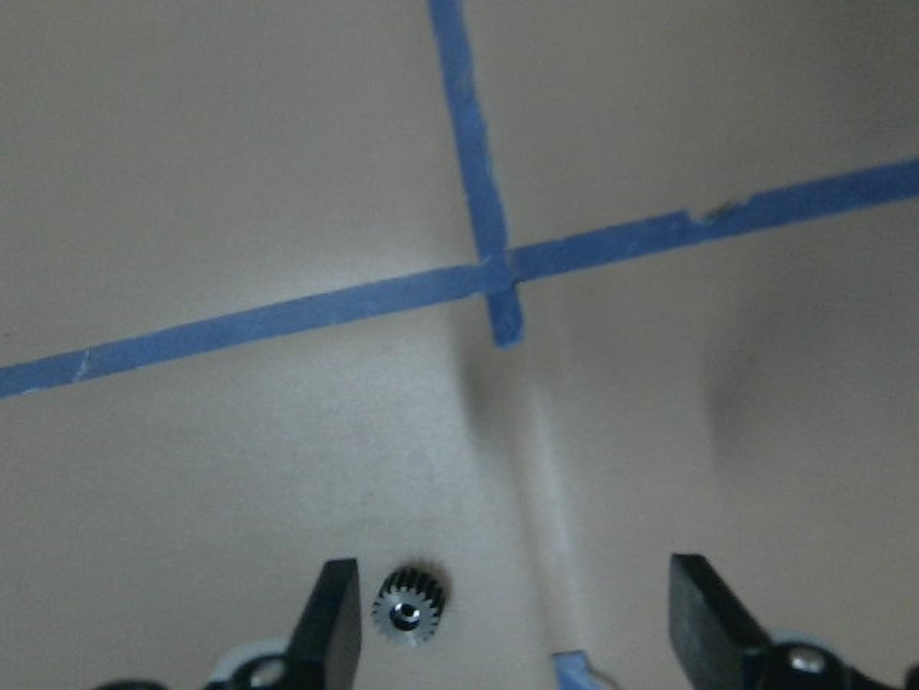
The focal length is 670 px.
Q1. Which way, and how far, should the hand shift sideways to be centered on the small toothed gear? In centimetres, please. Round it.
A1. left: 3

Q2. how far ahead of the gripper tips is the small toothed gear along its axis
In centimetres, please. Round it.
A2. 5

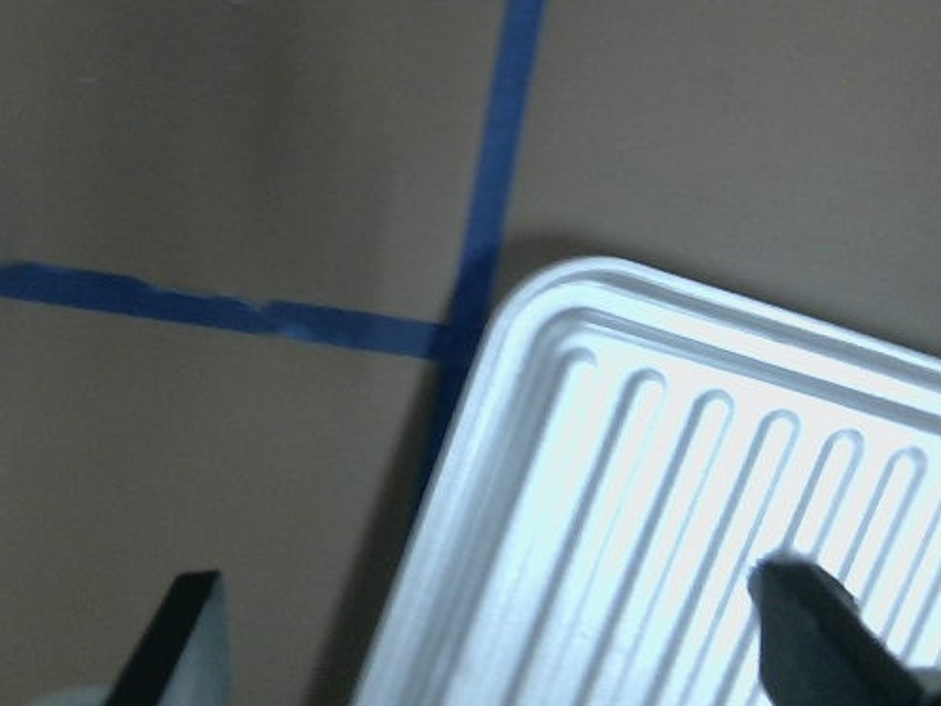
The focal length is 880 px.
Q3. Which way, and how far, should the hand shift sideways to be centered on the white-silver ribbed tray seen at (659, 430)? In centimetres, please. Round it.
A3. right: 5

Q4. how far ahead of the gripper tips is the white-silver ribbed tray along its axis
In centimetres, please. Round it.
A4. 8

